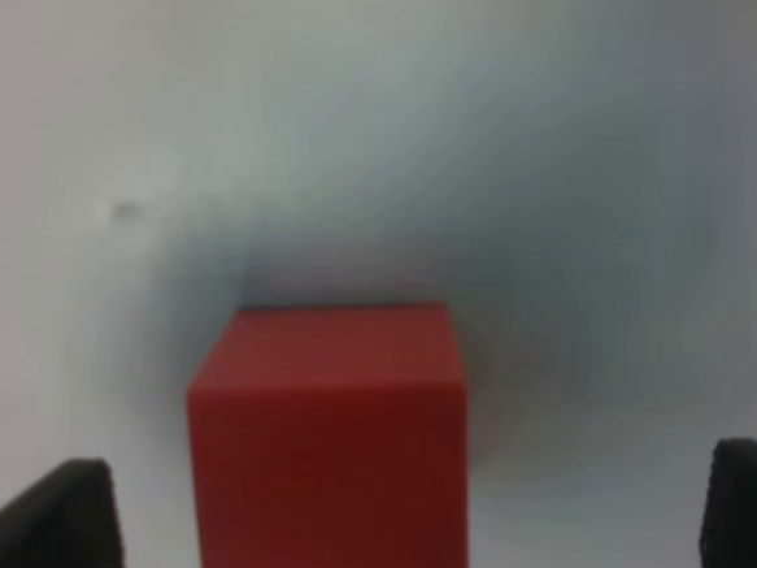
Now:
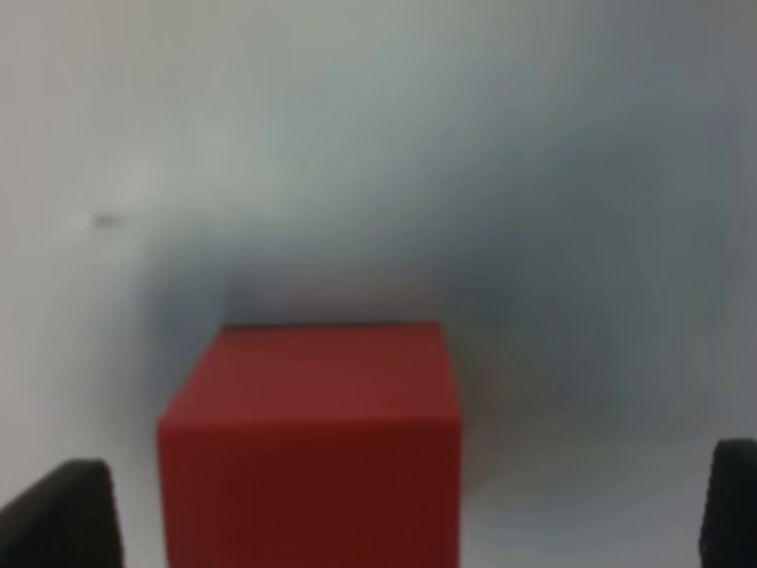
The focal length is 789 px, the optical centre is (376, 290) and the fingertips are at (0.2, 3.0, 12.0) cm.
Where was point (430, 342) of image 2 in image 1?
[435, 319]
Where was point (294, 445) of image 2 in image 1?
[312, 409]
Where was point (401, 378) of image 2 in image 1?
[409, 351]
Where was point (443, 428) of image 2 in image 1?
[449, 395]
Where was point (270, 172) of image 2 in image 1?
[280, 162]
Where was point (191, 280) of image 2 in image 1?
[207, 265]
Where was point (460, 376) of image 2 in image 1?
[463, 355]
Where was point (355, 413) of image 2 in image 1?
[367, 380]
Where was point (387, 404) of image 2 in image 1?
[397, 372]
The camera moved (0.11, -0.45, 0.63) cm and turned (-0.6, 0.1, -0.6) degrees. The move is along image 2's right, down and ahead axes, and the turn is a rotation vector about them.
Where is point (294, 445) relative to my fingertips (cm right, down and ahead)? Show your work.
In image 1: (312, 409)
Lens distortion: small
With the camera's turn undone = (312, 409) rotated by (0.6, -0.1, 0.6) degrees = (310, 400)
Parallax in y = 400 - 445 = -45 px
Pixels from centre = 400 - 290 = 110 px
Depth = (focal length · move down - pixels from centre · move ahead) / parallax = (789 · (-0.45) - 110 · 0.63) / (-45) = (-355.05 - 69.3) / (-45) = -424.35 / (-45) = 9.4 cm
Right of the camera = (x - centre x) · depth / focal length = (294 - 376) · 9.4 / 789 = -1.0 cm
Down from the camera = (y - centre y) · depth / focal length = (445 - 290) · 9.4 / 789 = 1.8 cm
Offset = (right, down, depth) - fingertips = (-1.0, 1.8, 9.4) - (0.2, 3.0, 12.0) = (-1.2, -1.2, -2.6) cm
Between the fingers? no
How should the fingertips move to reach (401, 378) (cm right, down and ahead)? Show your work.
In image 1: (409, 351)
Lens distortion: small
With the camera's turn undone = (409, 351) rotated by (0.6, -0.1, 0.6) degrees = (407, 343)
Parallax in y = 343 - 378 = -35 px
Pixels from centre = 343 - 290 = 53 px
Depth = (focal length · move down - pixels from centre · move ahead) / parallax = (789 · (-0.45) - 53 · 0.63) / (-35) = (-355.05 - 33.39) / (-35) = -388.44 / (-35) = 11.1 cm
Right of the camera = (x - centre x) · depth / focal length = (401 - 376) · 11.1 / 789 = 0.4 cm
Down from the camera = (y - centre y) · depth / focal length = (378 - 290) · 11.1 / 789 = 1.2 cm
Offset = (right, down, depth) - fingertips = (0.4, 1.2, 11.1) - (0.2, 3.0, 12.0) = (0.2, -1.8, -0.9) cm
Between the fingers? no
